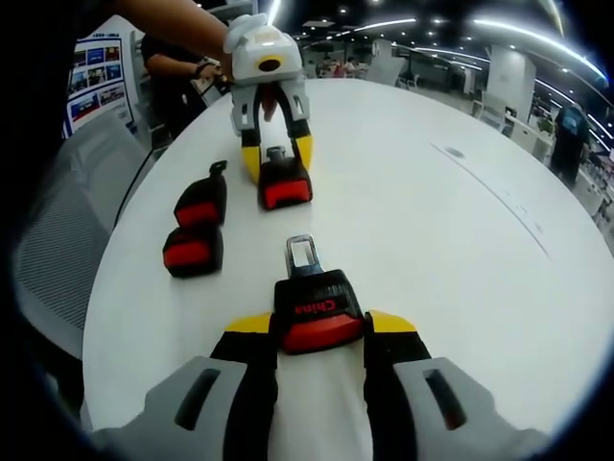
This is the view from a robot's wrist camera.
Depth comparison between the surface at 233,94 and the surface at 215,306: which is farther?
surface at 233,94
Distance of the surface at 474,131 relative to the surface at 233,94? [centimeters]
69.4
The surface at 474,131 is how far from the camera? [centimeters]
45.1
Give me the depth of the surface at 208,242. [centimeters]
14.0
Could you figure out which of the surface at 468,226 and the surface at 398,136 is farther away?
surface at 398,136
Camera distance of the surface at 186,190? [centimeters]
18.5
